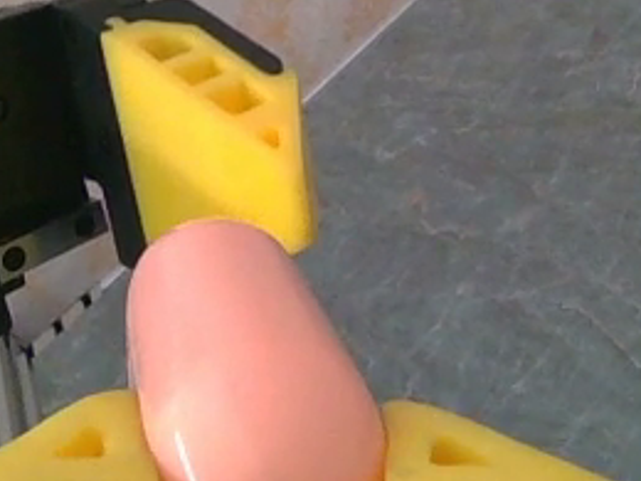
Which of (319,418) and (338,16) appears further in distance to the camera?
(338,16)

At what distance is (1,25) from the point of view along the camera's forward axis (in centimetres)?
20.4

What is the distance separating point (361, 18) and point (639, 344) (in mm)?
447

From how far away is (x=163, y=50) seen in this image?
7.98 inches

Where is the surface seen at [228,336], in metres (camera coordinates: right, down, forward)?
(-0.008, 0.008, 0.088)

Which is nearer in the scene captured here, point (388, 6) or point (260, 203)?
point (260, 203)

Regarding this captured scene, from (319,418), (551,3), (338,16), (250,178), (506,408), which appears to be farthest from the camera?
(338,16)

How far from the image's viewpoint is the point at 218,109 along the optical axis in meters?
0.18

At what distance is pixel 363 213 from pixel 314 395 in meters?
0.50

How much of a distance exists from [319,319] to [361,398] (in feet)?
0.03

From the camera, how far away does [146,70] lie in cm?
19.1

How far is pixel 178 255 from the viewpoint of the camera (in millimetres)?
103

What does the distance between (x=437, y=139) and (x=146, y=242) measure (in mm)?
387

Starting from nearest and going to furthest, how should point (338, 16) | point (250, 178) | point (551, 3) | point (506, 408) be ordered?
1. point (250, 178)
2. point (506, 408)
3. point (551, 3)
4. point (338, 16)

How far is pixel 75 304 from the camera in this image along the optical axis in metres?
0.75

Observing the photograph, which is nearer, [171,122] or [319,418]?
[319,418]

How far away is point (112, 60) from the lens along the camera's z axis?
20.0 cm

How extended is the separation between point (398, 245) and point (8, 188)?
0.35 meters

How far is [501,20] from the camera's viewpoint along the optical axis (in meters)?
0.62

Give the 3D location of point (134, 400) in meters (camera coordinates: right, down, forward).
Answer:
(-0.017, 0.015, 0.092)

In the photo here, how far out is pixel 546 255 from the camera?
0.48 m

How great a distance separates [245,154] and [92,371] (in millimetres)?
509

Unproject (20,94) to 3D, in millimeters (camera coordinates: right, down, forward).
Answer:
(-67, -32, 211)
